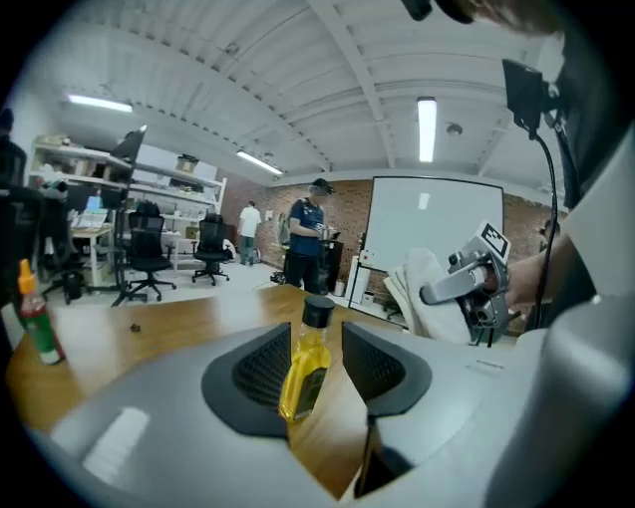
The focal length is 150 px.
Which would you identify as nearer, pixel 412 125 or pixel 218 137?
pixel 412 125

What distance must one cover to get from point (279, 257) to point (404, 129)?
4.051 meters

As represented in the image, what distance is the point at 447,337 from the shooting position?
14.8 centimetres

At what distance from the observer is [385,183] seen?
4.244ft

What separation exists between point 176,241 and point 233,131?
97.75 inches

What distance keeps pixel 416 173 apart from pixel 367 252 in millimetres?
2562

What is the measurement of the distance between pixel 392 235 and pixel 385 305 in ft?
6.237

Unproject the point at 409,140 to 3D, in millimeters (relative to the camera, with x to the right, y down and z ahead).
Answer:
(1595, -1956, 1990)

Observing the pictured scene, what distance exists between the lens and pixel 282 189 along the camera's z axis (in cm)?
437.9

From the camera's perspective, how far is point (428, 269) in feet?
0.632

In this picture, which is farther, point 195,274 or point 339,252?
point 339,252

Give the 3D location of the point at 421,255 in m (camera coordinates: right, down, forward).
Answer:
(0.157, 0.003, 0.202)

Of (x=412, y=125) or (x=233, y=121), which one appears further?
(x=233, y=121)

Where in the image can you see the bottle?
(304, 364)

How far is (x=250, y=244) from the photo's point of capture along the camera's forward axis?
3819mm

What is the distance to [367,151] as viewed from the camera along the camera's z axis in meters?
2.668

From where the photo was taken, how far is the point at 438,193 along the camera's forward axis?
1.043m

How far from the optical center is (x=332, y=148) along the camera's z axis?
282.4 centimetres
